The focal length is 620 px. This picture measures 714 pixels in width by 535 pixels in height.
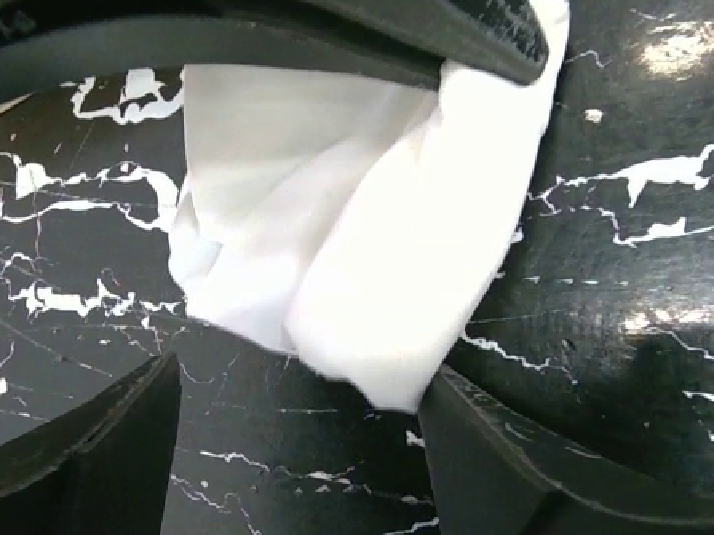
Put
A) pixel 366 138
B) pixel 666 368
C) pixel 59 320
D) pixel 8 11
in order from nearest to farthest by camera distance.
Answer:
pixel 8 11, pixel 666 368, pixel 366 138, pixel 59 320

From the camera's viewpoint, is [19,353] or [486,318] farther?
[19,353]

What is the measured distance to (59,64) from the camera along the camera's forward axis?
0.083 metres

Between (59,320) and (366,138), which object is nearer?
(366,138)

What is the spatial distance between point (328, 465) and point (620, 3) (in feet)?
0.433

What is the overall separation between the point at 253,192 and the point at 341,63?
68 mm

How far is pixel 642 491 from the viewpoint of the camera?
3.06 inches

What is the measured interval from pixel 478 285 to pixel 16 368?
179 mm

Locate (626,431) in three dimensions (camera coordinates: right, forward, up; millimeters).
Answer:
(57, 134, -35)

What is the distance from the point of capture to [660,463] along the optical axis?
0.131 m

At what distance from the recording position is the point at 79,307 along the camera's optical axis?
21.1 centimetres

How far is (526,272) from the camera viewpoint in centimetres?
14.8

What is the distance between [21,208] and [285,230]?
12.8 centimetres

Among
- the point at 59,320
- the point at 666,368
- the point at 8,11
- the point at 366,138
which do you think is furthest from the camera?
the point at 59,320

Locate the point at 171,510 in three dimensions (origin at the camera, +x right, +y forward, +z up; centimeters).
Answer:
(-5.6, 18.2, -7.4)

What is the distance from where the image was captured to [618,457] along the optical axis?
134mm

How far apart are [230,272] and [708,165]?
0.119 meters

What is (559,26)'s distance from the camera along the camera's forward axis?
0.150 meters

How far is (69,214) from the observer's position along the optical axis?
0.221 meters

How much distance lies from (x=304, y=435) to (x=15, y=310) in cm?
13.3

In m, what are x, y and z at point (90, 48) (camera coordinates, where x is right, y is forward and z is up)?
(-0.036, 0.084, 0.030)

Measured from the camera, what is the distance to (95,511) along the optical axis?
82mm

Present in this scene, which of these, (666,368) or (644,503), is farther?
(666,368)
